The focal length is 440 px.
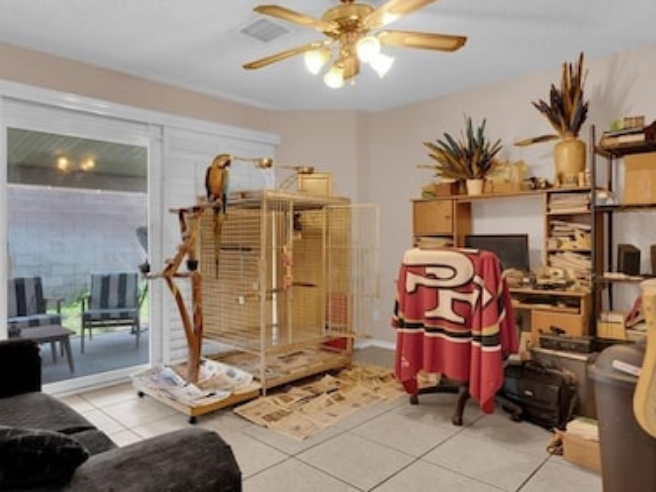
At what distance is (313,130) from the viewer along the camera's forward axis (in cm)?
491

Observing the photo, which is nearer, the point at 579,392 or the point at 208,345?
the point at 579,392

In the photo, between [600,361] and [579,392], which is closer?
[600,361]

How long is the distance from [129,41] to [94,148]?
37.4 inches

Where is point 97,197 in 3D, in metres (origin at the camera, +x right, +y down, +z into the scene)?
(-1.94, -0.41, 3.47)

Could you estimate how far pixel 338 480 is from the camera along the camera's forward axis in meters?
2.21

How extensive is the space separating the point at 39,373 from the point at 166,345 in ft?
5.87

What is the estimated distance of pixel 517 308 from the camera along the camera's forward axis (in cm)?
375

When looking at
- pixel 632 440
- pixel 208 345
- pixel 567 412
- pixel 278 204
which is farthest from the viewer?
pixel 208 345

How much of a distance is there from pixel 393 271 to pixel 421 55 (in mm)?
2235

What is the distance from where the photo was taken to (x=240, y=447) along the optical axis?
2.49 m

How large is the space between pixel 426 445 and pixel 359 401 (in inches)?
27.9

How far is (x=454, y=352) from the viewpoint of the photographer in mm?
2877

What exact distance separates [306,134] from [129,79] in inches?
77.1

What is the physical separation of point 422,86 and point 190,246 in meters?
2.67

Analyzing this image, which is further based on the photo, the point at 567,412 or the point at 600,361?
the point at 567,412

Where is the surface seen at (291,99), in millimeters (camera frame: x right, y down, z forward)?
(-412, -1509, 4519)

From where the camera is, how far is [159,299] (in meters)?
3.81

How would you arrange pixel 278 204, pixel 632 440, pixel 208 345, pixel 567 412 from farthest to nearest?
pixel 208 345 > pixel 278 204 > pixel 567 412 > pixel 632 440

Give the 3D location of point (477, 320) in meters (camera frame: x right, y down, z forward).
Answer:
(0.86, 0.44, 2.81)

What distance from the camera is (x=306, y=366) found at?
12.2 ft

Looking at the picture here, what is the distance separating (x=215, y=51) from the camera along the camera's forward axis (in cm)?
328

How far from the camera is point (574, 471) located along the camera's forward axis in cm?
243
